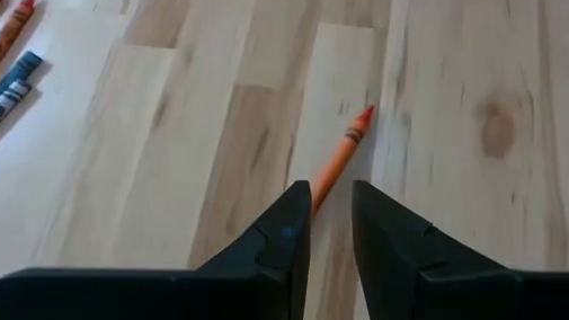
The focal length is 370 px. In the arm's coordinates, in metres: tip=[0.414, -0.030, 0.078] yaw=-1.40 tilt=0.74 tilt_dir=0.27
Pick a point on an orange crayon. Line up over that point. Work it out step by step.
Orange crayon: pixel (344, 150)
Where the gripper would land: (336, 235)
Offset right in the picture ≈ 0.006 m
Offset up in the picture ≈ 0.044 m
Picture right, in the arm's axes = (cos(yaw), sin(yaw)) = (cos(-1.40), sin(-1.40)) = (0.170, -0.985)
Picture up, in the arm's axes = (-sin(yaw), cos(yaw)) = (0.985, 0.170)
Move = offset right * picture right + offset up * picture up = 0.006 * (0.170, -0.985) + 0.044 * (0.985, 0.170) = (0.044, 0.002) m
Target = tip + move = (0.414, -0.030) + (0.044, 0.002) = (0.458, -0.028) m
Distance to move = sqrt(0.044^2 + 0.002^2) = 0.044 m
Already lined up (within 0.02 m)? 0.044 >= 0.02, so no
